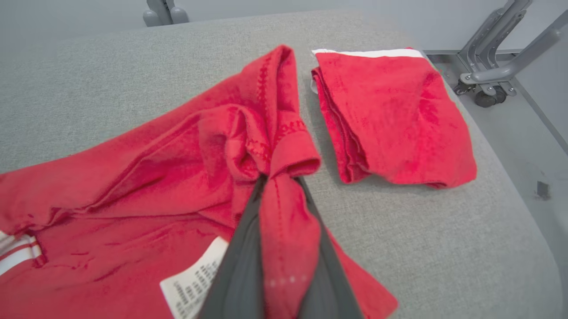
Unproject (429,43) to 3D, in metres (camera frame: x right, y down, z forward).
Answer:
(0.511, -0.391, 0.740)

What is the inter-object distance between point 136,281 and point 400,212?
0.697 ft

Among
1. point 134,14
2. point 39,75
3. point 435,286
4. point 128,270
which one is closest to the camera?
point 128,270

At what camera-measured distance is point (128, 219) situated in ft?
0.503

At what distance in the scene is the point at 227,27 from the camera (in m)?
0.320

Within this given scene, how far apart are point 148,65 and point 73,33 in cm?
51.5

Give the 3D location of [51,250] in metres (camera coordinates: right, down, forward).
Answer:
(-0.166, 0.069, 0.147)

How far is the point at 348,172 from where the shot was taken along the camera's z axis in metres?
0.193

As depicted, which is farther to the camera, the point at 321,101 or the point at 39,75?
the point at 39,75

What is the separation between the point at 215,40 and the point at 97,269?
0.288 m

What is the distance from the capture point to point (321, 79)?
0.679 feet

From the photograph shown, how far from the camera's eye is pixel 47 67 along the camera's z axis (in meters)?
0.271

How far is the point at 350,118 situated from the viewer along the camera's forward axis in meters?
0.182

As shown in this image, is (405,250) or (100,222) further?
(405,250)

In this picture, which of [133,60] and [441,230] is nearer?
[441,230]

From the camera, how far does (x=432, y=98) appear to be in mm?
226

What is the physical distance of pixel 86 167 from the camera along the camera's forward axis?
163 millimetres

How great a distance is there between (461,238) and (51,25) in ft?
2.992

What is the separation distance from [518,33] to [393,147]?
3.253 feet

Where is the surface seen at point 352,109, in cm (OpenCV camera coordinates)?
(6.0, -4.1, 18.8)

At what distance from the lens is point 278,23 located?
1.074ft

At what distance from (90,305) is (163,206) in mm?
75

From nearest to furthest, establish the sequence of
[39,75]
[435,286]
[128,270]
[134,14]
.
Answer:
[128,270] < [435,286] < [39,75] < [134,14]
